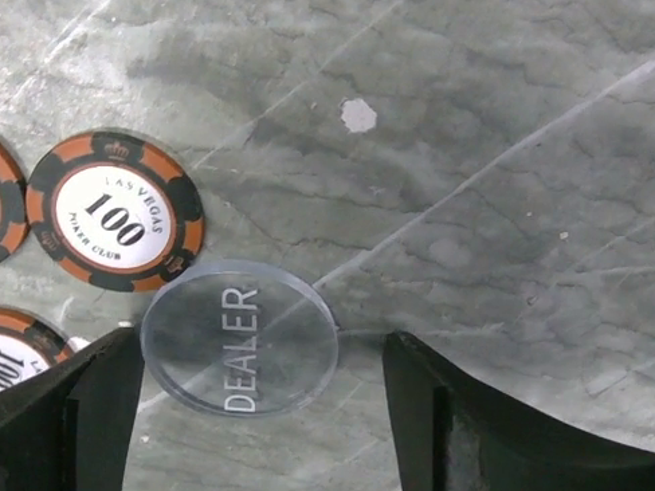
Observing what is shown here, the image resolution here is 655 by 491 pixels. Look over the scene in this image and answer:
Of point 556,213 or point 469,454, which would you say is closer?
point 469,454

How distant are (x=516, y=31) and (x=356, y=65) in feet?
0.099

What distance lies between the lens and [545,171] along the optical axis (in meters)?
0.128

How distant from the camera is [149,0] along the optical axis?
10.9 cm

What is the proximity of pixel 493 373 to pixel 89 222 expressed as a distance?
11.0 cm

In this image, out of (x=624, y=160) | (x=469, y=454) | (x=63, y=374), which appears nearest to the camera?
(x=469, y=454)

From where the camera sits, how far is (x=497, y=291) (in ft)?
0.472

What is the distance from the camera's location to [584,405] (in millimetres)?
164

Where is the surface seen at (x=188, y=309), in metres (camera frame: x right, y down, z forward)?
(-0.035, 0.016, 0.145)

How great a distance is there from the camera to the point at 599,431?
6.68 inches

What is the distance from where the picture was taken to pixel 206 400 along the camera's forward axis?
0.161 metres

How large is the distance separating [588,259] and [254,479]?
11.6 centimetres

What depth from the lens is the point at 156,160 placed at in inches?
4.84

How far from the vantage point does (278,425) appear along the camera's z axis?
16.7 centimetres

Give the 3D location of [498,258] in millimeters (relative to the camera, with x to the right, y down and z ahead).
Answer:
(40, 3, 139)

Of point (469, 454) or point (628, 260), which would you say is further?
point (628, 260)

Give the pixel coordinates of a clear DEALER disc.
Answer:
(239, 338)

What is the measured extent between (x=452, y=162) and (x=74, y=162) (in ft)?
0.266
